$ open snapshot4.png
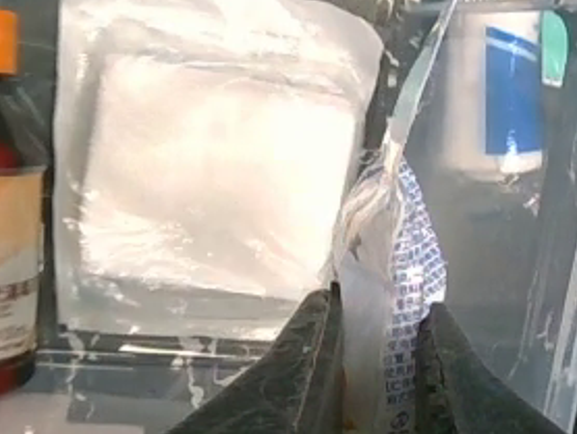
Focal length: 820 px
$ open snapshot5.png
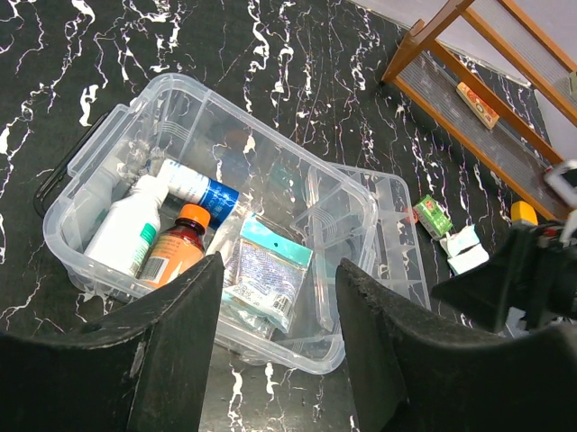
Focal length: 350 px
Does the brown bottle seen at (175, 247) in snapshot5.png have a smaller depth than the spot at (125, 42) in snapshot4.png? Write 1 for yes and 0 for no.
0

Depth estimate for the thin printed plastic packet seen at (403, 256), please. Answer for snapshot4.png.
0.132 meters

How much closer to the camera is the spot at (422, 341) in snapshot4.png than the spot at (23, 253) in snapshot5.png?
0.168 meters

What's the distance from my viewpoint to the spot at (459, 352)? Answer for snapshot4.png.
0.112 meters

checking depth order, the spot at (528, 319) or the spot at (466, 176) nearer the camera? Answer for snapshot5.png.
The spot at (528, 319)

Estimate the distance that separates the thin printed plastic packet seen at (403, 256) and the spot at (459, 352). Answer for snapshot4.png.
0.024 meters

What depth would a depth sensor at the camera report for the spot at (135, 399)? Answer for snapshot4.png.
0.270 meters

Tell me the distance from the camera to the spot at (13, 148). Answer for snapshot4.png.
0.216 meters

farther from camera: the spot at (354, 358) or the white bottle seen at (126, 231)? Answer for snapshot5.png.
The white bottle seen at (126, 231)

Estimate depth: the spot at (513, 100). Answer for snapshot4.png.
0.249 meters

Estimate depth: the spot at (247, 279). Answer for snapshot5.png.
0.316 meters

